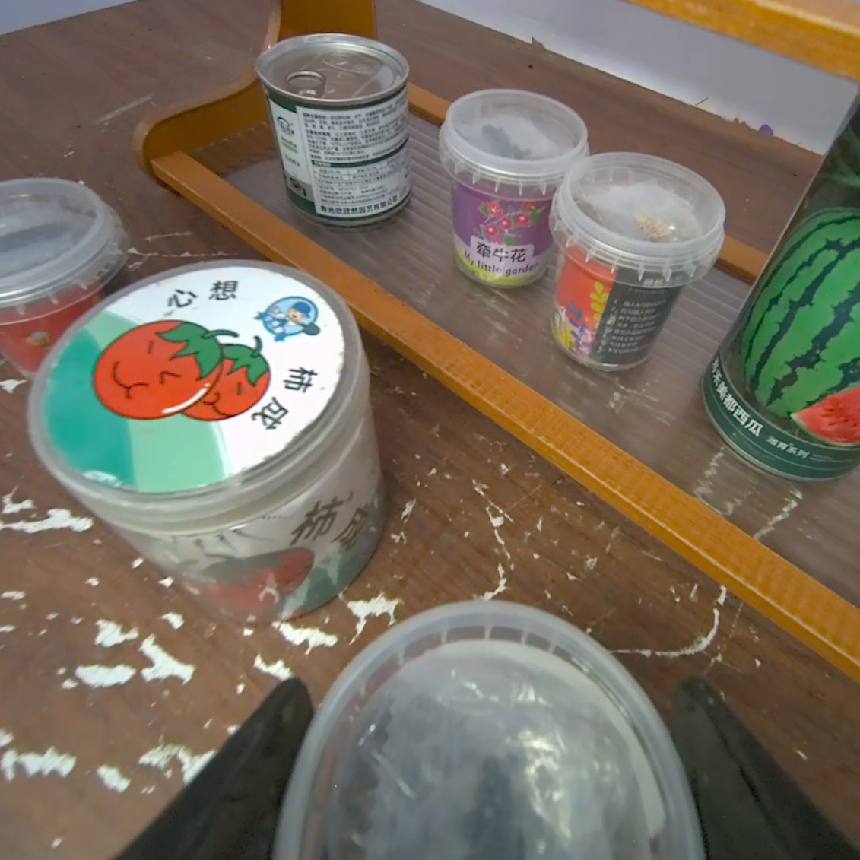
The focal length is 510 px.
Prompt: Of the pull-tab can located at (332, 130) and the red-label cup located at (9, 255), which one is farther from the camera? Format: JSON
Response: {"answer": "pull-tab can"}

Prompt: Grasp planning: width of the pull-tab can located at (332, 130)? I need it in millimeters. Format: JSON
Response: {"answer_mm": 66}

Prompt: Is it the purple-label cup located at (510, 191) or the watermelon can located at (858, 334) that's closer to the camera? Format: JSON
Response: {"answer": "watermelon can"}

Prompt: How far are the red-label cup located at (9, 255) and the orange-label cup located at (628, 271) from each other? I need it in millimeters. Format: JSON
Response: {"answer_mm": 235}

